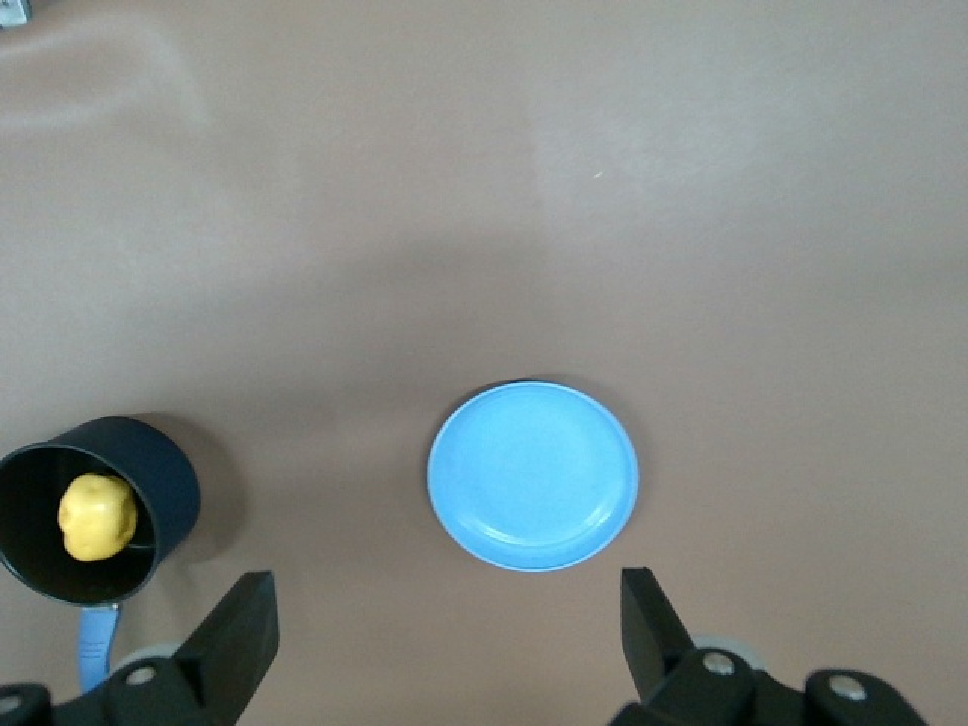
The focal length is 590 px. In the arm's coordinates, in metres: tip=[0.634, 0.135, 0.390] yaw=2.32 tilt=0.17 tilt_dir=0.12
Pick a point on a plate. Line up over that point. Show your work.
Plate: pixel (533, 468)
Going straight down, the gripper lands at: (514, 321)
Error right in the image ≈ 0.018 m
Error up in the image ≈ -0.144 m
Image right, in the arm's axes = (cos(yaw), sin(yaw)) = (cos(2.32), sin(2.32)) = (-0.681, 0.732)
Image up, in the arm's axes = (-sin(yaw), cos(yaw)) = (-0.732, -0.681)
Move = error right · image right + error up · image up = 0.018 · (-0.681, 0.732) + (-0.144) · (-0.732, -0.681) = (0.093, 0.111) m
Target = tip + move = (0.634, 0.135) + (0.093, 0.111) = (0.727, 0.246) m
Distance to move = √(0.093² + 0.111²) = 0.145 m
Lined up before moving (within 0.02 m)? 0.145 ≥ 0.02, so no
